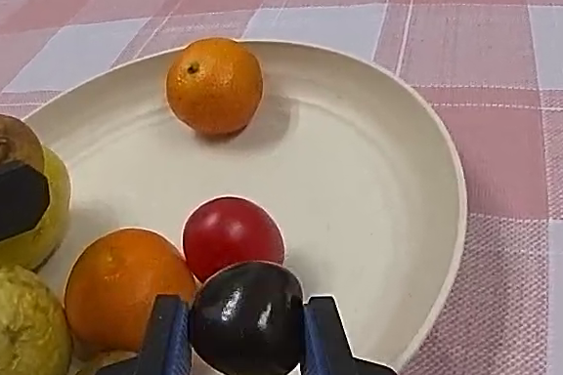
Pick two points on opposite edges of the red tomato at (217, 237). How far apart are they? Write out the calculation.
Real size ~ 2.8 cm
Opposite edges: (183, 245), (275, 224)
Size in pixels = sqrt((275 - 183)**2 + (245 - 224)**2) = 94 px
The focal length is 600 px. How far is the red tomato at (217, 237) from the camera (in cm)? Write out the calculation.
Depth = focal length * real size / size in pixels = 600 * 2.8 / 94 = 17.9 cm
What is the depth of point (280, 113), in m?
0.245
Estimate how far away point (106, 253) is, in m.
0.169
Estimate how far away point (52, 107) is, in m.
0.258
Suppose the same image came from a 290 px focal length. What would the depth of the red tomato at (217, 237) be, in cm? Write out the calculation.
Depth = focal length * real size / size in pixels = 290 * 2.8 / 94 = 8.6 cm
